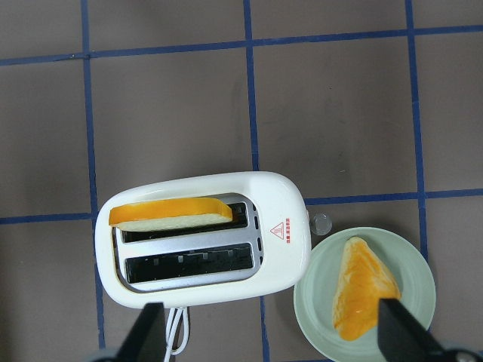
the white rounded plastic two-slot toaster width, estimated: 5.1 inches
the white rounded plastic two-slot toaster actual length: 8.6 inches
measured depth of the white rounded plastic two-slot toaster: 14.0 inches
